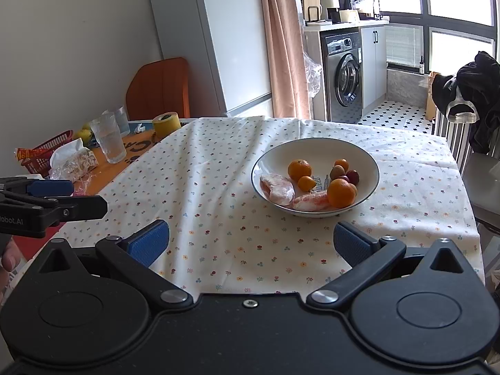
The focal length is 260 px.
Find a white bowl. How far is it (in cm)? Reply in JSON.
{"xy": [320, 153], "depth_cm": 46.8}
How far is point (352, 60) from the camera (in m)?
1.863
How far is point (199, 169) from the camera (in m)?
0.523
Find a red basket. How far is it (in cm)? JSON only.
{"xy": [36, 165], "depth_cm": 60.8}
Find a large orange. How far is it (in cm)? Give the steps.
Position in the image: (341, 193)
Opposite edges: (341, 179), (341, 208)
Size in pixels = 208 - 179 = 29 px
Physical size ≈ 3.9 cm
Distance = focal length * physical size / size in pixels = 260 * 3.9 / 29 = 35.0 cm
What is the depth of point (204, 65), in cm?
117.7
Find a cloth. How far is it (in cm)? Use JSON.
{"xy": [232, 241], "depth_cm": 34.8}
